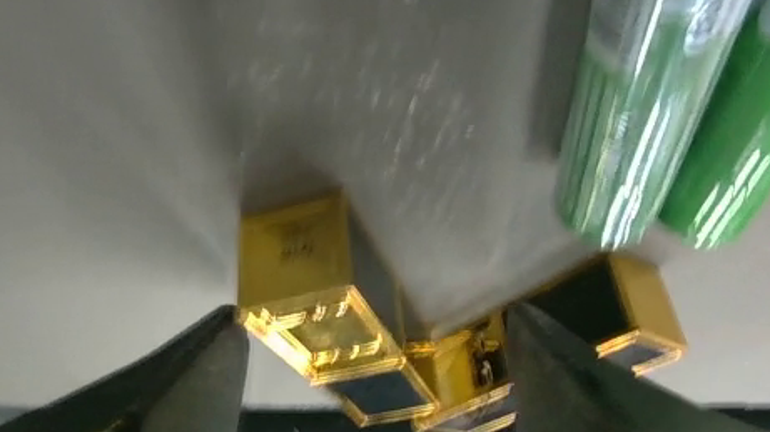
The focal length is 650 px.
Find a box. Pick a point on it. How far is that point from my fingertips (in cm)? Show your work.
Where the fingertips would meet: pixel (373, 317), depth ≈ 14.9 cm
Box: pixel (612, 299), depth ≈ 15.1 cm
Forward = object depth − fingertip depth = 15.1 − 14.9 = 0.2 cm
Right of the fingertips ≈ 5.5 cm
Down from the fingertips ≈ -0.4 cm
Total distance = √(forward² + right² + down²) = √(0.2² + 5.5² + (-0.4)²) = 5.5 cm
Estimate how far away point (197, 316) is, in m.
0.166
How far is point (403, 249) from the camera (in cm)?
14.7
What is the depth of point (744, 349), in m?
0.222
